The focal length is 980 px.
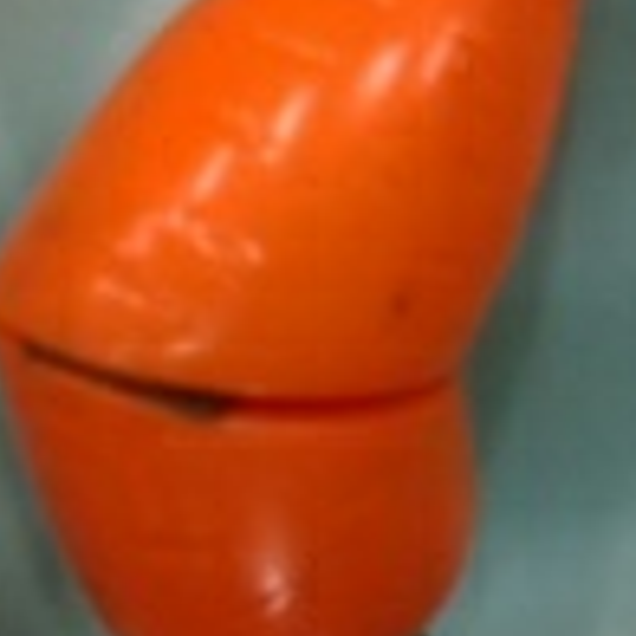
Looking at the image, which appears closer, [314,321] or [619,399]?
[314,321]

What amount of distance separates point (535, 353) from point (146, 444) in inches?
1.80

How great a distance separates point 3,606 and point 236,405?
0.042 meters

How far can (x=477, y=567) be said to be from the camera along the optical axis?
0.343 feet

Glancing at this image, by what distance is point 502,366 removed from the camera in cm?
10.0

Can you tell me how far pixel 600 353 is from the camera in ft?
0.327

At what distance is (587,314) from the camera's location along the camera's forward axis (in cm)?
9.9

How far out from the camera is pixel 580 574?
0.340 ft

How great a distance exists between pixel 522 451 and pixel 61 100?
2.23 inches

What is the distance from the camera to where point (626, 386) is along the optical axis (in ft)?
0.329

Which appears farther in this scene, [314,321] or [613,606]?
[613,606]

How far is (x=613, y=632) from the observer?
103mm

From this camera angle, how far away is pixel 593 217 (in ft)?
0.316

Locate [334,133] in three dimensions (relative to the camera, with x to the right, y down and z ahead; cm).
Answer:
(0.1, -1.2, 6.5)

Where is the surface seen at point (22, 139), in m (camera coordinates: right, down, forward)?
(-0.026, -0.016, 0.092)

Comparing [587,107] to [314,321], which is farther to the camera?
[587,107]
